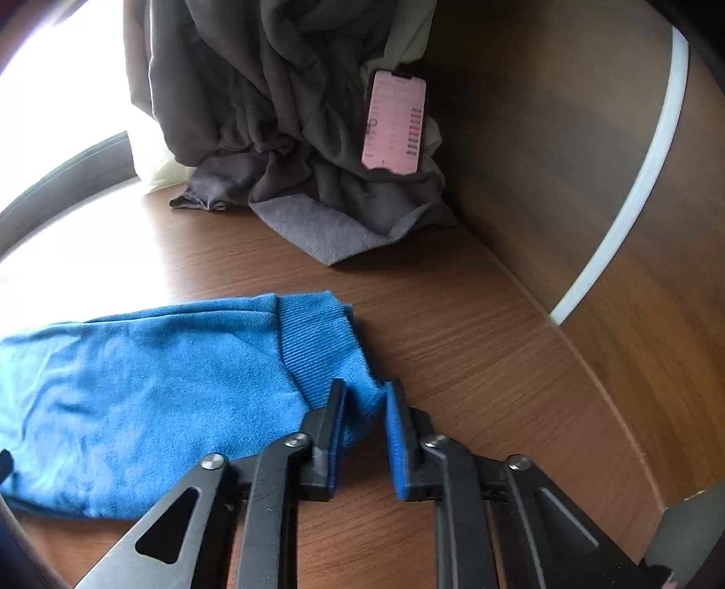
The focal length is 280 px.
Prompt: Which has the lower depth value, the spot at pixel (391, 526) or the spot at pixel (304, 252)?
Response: the spot at pixel (391, 526)

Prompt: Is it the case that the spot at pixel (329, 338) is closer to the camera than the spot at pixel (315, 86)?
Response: yes

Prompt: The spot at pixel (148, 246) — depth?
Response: 0.221 meters

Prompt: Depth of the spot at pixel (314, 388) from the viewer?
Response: 0.133 meters

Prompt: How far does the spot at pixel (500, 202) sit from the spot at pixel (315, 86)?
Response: 0.217 meters

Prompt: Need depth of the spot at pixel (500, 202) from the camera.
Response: 0.243 meters

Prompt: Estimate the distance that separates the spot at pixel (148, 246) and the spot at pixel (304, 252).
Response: 0.177 meters

